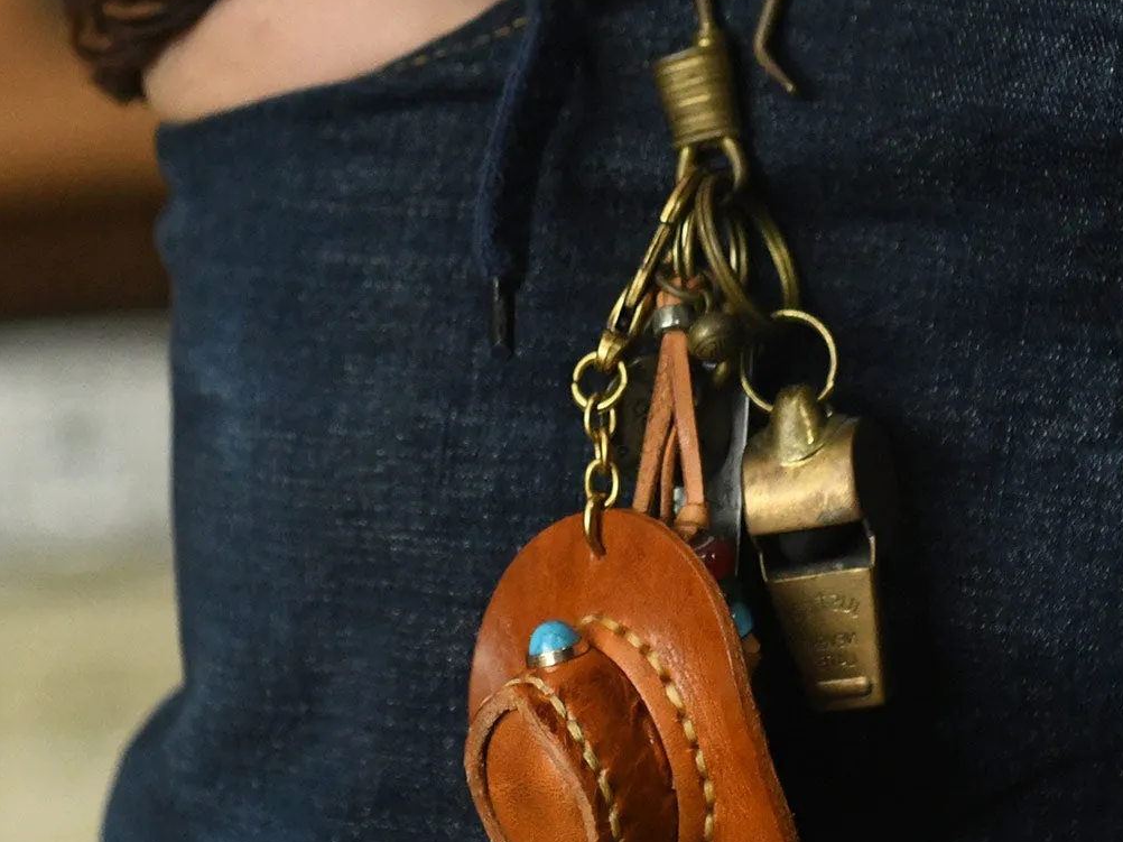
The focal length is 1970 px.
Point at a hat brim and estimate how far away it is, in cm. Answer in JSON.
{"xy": [695, 737], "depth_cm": 28.8}
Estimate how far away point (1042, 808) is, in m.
0.328
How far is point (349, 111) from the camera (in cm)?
33.1
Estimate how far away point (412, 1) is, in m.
0.328
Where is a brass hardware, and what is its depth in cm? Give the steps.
Position in the image: (822, 543)
Endpoints: (801, 387), (845, 709)
Apparent span = √((845 − 801)² + (709 − 387)²) = 325 px
Real span ≈ 5.0 cm
Depth = focal length × real span / apparent span = 1970 × 5.0 / 325 = 30.3 cm
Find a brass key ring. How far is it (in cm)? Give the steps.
Position in the image: (730, 262)
Endpoints: (703, 182), (786, 310)
Apparent span = √((786 − 703)² + (310 − 182)²) = 153 px
Real span ≈ 2.4 cm
Depth = focal length × real span / apparent span = 1970 × 2.4 / 153 = 30.9 cm
